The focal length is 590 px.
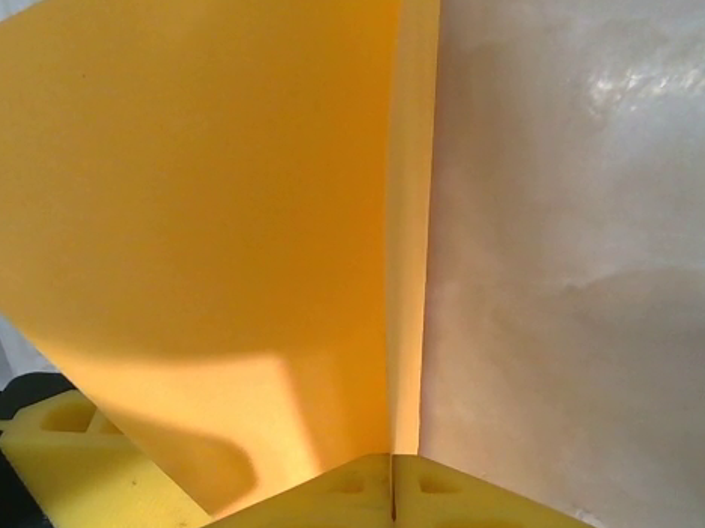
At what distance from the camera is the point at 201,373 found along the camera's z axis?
4.60 inches

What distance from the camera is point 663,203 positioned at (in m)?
0.075

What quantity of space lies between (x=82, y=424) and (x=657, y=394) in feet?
0.397

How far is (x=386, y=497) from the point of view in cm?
7.5

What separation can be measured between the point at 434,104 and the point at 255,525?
6.7 cm

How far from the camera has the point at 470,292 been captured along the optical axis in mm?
106

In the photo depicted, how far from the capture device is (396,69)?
8.7 centimetres

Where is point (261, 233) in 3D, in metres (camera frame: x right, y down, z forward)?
(-0.016, -0.005, 0.106)

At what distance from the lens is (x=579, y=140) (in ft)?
0.265

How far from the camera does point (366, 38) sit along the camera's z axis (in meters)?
0.089

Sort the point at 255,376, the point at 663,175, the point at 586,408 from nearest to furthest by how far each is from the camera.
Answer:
the point at 663,175
the point at 586,408
the point at 255,376

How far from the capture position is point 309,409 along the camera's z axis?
0.116 meters

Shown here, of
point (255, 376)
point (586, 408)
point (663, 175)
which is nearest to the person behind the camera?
point (663, 175)

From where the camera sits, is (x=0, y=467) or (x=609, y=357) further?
(x=0, y=467)

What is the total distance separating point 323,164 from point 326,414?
0.158 ft

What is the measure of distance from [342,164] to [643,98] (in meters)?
0.046

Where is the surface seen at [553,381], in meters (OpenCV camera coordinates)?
(0.034, 0.020, 0.098)

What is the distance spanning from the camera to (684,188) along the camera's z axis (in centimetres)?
7.2

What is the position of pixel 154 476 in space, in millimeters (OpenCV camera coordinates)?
(-42, 46, 130)

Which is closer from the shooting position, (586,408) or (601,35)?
(601,35)

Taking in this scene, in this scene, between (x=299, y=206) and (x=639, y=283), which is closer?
(x=639, y=283)

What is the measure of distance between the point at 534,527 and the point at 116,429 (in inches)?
3.83

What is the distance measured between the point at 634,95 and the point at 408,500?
0.059 meters
